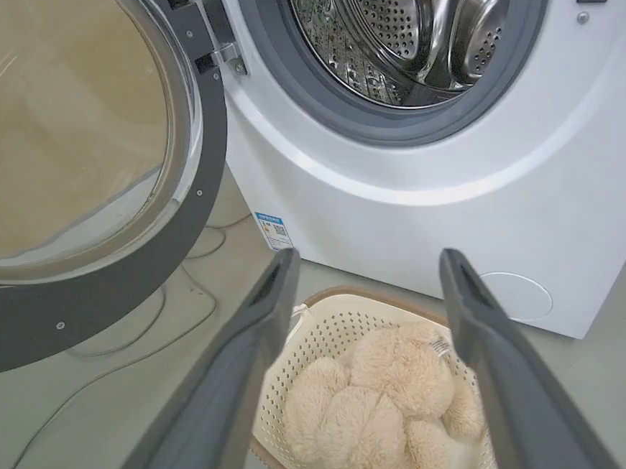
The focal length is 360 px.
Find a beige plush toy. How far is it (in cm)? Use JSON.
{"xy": [368, 404], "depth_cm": 41.6}
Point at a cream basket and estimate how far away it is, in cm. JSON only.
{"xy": [343, 312], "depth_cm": 53.0}
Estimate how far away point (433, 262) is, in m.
0.558
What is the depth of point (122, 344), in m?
0.703
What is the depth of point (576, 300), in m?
0.475
